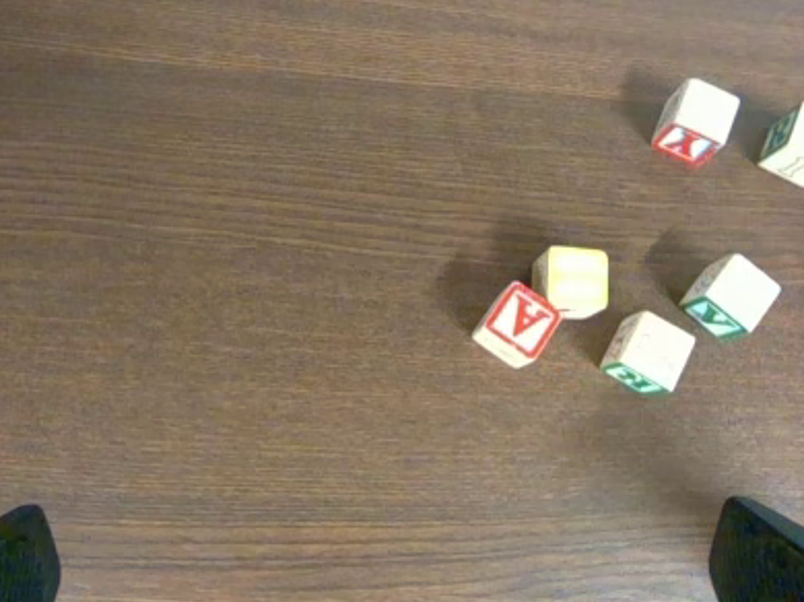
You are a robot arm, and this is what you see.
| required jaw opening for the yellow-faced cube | 1.4 inches |
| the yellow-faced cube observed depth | 13.2 inches |
